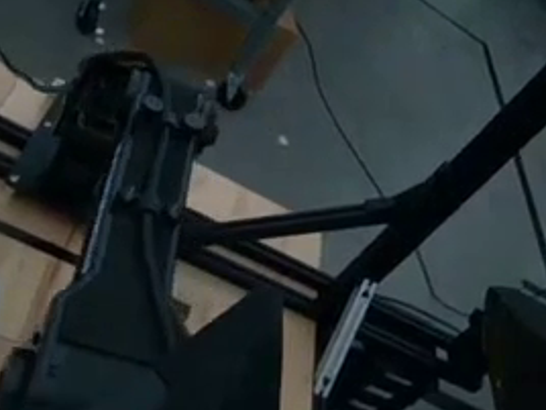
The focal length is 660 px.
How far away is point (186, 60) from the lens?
2.76 metres

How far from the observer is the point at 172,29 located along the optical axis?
2661 mm

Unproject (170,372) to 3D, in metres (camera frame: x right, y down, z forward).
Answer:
(-0.011, 0.019, 0.075)

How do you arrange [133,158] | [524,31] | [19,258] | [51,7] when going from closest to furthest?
[133,158] < [19,258] < [51,7] < [524,31]

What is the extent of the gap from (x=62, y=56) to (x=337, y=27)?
197.1 centimetres

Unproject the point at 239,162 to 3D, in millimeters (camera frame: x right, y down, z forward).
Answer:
(-126, -169, 2637)

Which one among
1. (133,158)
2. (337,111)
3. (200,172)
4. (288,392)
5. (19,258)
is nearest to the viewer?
(133,158)

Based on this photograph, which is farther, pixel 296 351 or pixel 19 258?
pixel 296 351

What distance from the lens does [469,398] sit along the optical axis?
7.699ft

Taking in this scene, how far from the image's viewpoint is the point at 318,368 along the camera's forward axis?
83.1cm

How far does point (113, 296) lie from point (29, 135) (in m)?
0.58

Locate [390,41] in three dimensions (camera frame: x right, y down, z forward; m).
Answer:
(0.772, -1.065, 4.264)

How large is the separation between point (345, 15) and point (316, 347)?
357.2cm

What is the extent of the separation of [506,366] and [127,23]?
2.75m

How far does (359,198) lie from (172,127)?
257.3 centimetres

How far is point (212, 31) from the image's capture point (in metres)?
2.66

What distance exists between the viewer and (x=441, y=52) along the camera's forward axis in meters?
4.65

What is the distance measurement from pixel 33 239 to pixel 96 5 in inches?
78.00

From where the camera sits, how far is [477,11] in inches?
222.60

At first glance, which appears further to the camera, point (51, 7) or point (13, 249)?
point (51, 7)

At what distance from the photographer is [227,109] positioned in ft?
9.26

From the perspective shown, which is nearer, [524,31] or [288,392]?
[288,392]

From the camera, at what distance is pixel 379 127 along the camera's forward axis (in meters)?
3.42
